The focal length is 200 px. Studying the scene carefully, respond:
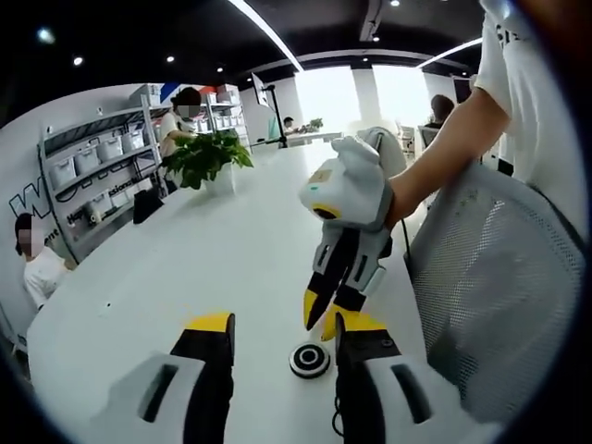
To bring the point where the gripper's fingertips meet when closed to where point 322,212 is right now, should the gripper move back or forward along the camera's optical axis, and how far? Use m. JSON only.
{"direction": "forward", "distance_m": 0.058}

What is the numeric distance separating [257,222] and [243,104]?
19.172 feet

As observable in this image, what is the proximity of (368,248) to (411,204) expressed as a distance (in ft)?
0.278

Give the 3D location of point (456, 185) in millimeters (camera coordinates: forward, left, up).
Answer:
(202, -235, 56)

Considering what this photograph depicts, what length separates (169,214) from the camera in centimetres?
74.1

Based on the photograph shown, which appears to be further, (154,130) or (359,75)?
(359,75)

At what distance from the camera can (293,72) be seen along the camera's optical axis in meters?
4.373

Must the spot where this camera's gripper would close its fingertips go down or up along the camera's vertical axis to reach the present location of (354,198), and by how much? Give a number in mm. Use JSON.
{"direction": "up", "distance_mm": 80}

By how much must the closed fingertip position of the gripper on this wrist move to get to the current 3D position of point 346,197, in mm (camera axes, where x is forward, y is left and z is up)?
(38, -40, 81)

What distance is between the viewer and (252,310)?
0.854 ft

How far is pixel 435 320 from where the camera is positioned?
7.20 inches

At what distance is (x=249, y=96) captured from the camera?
4.798 metres

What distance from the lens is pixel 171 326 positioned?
0.237m

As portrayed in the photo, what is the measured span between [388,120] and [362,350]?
5.946m

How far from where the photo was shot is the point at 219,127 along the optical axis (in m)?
3.508

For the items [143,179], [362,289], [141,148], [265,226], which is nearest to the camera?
[362,289]

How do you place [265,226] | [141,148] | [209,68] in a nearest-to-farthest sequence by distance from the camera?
[265,226]
[141,148]
[209,68]

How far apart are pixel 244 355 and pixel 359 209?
211 mm

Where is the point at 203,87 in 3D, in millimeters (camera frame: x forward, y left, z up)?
(3336, 2060, 3170)

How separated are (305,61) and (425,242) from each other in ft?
18.739

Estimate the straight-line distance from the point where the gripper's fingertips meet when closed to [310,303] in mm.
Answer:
99

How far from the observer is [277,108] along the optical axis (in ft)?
6.279

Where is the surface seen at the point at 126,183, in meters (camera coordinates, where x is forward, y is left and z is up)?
(2.000, 2.379, 0.591)

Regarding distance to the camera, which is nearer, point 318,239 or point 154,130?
point 318,239

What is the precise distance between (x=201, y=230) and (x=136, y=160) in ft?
8.859

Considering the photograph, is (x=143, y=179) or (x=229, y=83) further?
(x=229, y=83)

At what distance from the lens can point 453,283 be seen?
0.585ft
